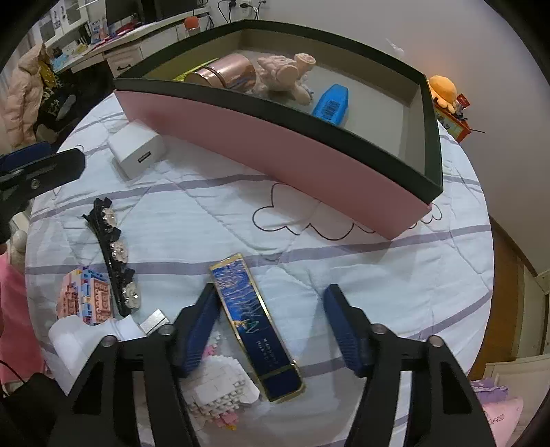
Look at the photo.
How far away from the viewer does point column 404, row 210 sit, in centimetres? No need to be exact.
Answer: about 10 cm
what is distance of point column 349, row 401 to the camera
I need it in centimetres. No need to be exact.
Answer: about 9 cm
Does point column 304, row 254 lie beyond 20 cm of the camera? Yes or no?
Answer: no
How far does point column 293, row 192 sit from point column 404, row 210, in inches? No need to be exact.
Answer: about 3 in
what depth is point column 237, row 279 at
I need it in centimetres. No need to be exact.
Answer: about 11 cm
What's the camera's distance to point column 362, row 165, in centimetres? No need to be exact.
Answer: about 10 cm
